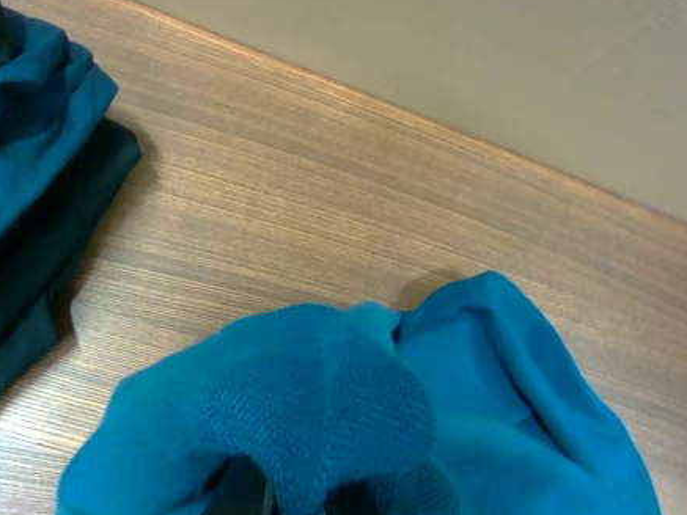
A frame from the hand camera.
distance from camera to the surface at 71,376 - 342 millimeters.
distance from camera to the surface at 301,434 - 86 millimeters.
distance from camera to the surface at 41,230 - 326 millimeters.
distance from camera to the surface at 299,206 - 451 millimeters.
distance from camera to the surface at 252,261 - 418 millimeters.
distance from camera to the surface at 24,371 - 316 millimeters.
